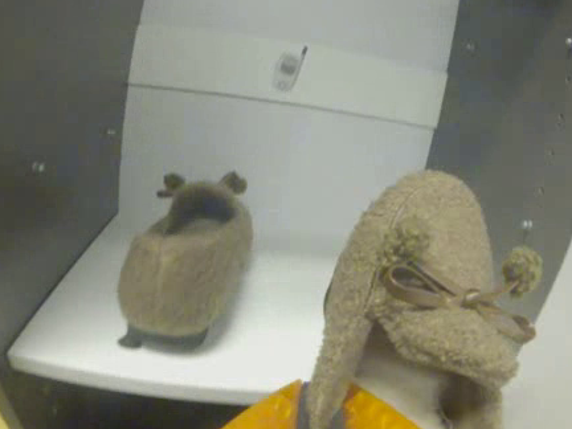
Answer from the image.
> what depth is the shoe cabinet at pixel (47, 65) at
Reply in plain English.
From the lens, the shoe cabinet at pixel (47, 65) is about 22.3 cm away.
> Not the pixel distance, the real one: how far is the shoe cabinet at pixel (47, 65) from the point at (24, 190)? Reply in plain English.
The vector from the shoe cabinet at pixel (47, 65) to the point at (24, 190) has a length of 8.7 cm.
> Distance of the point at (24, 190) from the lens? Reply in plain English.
The point at (24, 190) appears at a camera distance of 22.6 cm.
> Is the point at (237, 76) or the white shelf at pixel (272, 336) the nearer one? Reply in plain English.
In the comparison between the point at (237, 76) and the white shelf at pixel (272, 336), the closer to the camera is the white shelf at pixel (272, 336).
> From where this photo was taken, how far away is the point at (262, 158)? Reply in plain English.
Measured from the camera, the point at (262, 158) is 45.6 cm away.
